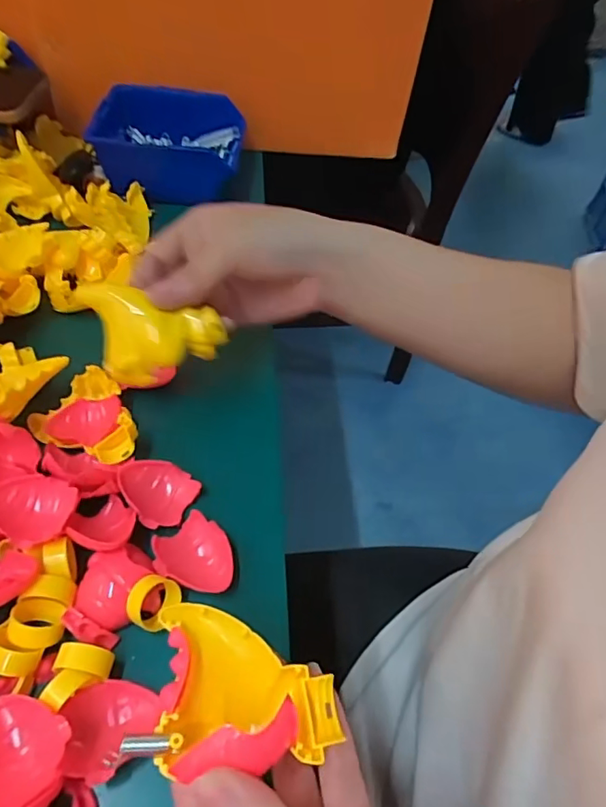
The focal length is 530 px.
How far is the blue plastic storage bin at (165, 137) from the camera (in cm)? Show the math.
Endpoints: (84, 135), (245, 135)
True span ≈ 15.8 cm
Apparent span = 245 - 84 = 161 px
Distance = focal length × true span / apparent span = 530 × 15.8 / 161 = 52.0 cm
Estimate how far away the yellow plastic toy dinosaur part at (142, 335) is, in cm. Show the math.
Endpoints: (75, 291), (227, 340)
True span ≈ 8.9 cm
Apparent span = √((227 - 75)² + (340 - 291)²) = 160 px
Distance = focal length × true span / apparent span = 530 × 8.9 / 160 = 29.5 cm
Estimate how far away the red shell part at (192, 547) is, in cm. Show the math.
Endpoints: (195, 509), (195, 591)
True span ≈ 4.4 cm
Apparent span = 591 - 509 = 82 px
Distance = focal length × true span / apparent span = 530 × 4.4 / 82 = 28.4 cm
